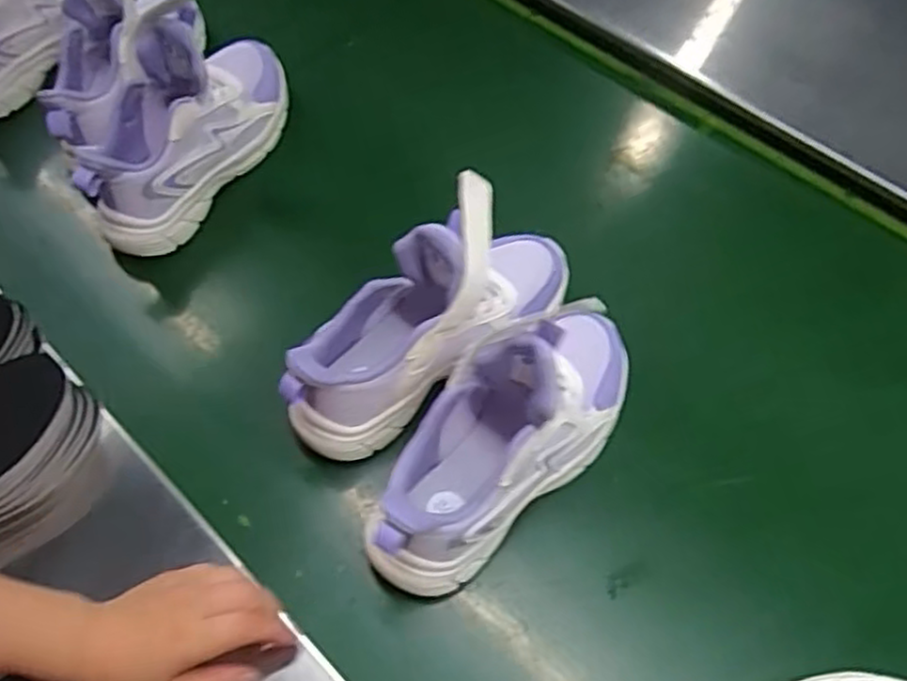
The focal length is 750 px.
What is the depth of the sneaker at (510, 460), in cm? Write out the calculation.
Edges: (370, 565), (615, 327)
True size across the view ≈ 22.1 cm
Size in pixels = √((615 − 370)² + (565 − 327)²) = 342 px
Distance from the camera = focal length × true size / size in pixels = 750 × 22.1 / 342 = 48.5 cm
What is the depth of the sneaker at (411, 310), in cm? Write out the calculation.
Edges: (539, 235), (323, 458)
True size across the view ≈ 21.6 cm
Size in pixels = √((539 − 323)² + (458 − 235)²) = 310 px
Distance from the camera = focal length × true size / size in pixels = 750 × 21.6 / 310 = 52.3 cm
